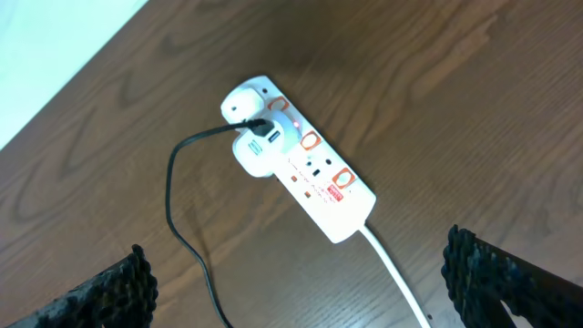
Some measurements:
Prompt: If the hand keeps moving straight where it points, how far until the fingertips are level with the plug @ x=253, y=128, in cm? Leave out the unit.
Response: 21.0

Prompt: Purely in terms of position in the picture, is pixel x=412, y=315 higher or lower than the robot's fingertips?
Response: lower

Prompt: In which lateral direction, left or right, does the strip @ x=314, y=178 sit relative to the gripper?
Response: right

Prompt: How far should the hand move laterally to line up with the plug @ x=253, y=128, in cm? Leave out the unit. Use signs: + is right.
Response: -3.6

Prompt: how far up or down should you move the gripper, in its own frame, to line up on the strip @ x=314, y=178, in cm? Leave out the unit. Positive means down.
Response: 7.5

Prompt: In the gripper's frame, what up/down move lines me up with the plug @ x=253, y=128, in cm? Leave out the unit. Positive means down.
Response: 2.1

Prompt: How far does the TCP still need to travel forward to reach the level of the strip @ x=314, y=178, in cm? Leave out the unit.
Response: 21.0

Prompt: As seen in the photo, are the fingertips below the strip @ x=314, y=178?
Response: yes

